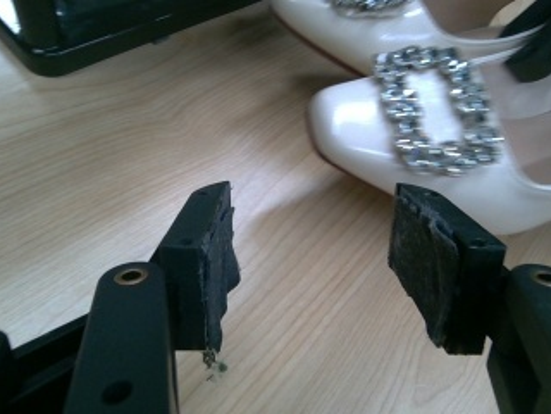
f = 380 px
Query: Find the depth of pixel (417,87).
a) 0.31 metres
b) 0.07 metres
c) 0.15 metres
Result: c)
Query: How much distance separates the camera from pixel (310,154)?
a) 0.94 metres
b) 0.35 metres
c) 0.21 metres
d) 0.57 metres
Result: c)
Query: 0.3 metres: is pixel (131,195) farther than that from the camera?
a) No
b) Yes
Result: a)
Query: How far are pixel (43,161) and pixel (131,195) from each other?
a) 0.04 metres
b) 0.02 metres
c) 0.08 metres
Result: a)
